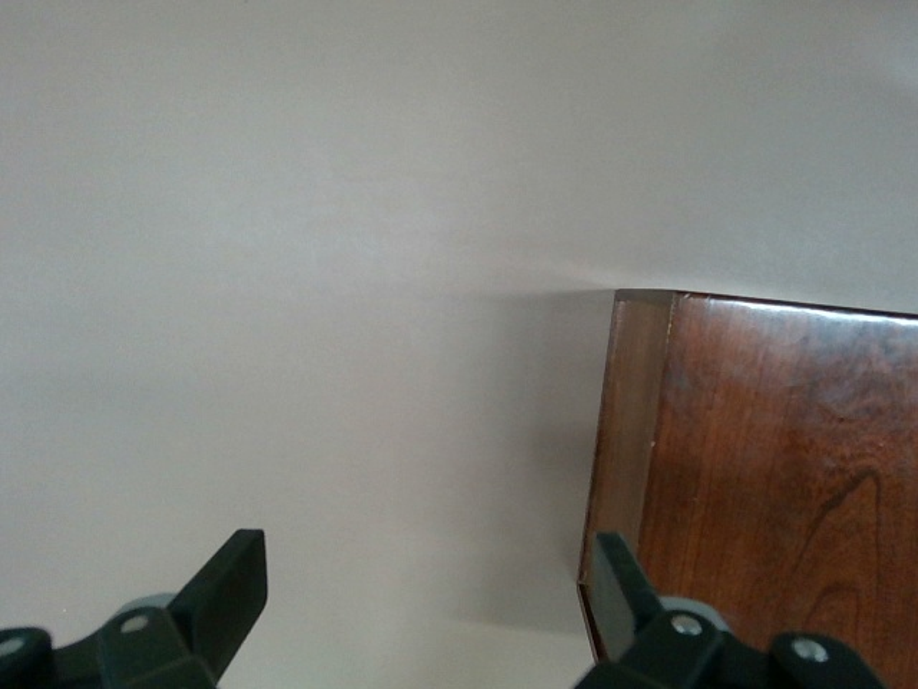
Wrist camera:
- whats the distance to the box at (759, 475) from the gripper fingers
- approx. 33.4 cm
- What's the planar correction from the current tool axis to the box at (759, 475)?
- 22.8 cm right / 5.1 cm down
